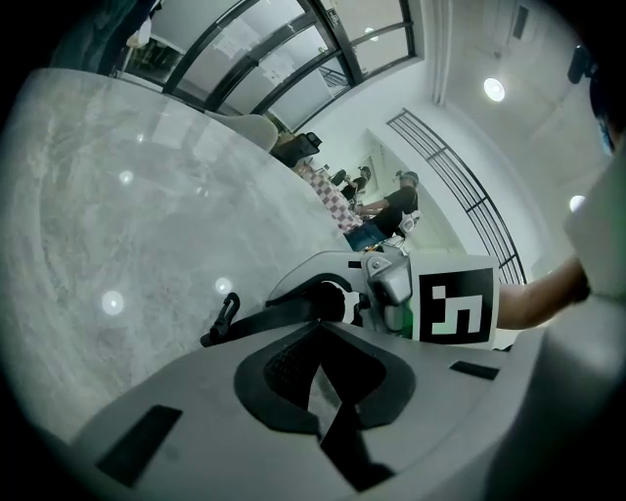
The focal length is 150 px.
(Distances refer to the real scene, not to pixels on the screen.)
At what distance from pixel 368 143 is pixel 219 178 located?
459.9cm

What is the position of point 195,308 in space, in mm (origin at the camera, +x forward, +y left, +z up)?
(102, 105, -51)

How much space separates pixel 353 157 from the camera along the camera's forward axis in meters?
3.761

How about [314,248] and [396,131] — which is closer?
[314,248]

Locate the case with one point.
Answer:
(285, 318)

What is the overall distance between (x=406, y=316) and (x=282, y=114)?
357.5 centimetres

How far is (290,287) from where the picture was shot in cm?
14.3

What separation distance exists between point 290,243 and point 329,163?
413.2 centimetres

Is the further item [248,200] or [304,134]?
[304,134]

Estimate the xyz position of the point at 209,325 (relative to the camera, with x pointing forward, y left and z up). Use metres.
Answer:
(0.105, 0.093, -0.066)

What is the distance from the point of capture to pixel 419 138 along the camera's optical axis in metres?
2.637

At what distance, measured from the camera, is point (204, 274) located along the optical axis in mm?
125

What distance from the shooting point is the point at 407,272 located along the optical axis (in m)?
0.091

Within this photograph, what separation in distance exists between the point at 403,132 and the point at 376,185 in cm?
224.1

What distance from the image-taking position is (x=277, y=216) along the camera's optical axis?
0.977 feet

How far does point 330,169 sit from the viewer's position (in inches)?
152.28

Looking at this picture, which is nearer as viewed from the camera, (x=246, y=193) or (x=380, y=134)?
(x=246, y=193)

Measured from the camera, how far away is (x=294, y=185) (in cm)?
52.3
